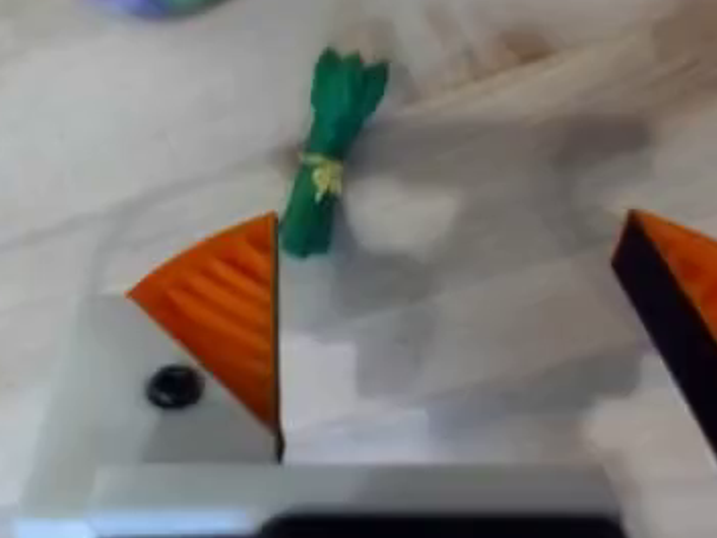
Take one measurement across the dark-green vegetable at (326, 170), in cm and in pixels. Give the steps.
Real span ~ 9.5 cm
Edges: (305, 257), (355, 54)
Span in the image = sqrt((355 - 305)**2 + (257 - 54)**2) = 209 px
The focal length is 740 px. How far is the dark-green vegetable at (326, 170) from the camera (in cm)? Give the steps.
Distance from the camera = focal length * real span / span in the image = 740 * 9.5 / 209 = 33.6 cm
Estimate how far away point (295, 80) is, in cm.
36.6
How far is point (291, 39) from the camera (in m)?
0.367
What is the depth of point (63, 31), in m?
0.391
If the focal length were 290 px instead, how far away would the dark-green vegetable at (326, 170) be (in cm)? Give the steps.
Distance from the camera = focal length * real span / span in the image = 290 * 9.5 / 209 = 13.2 cm
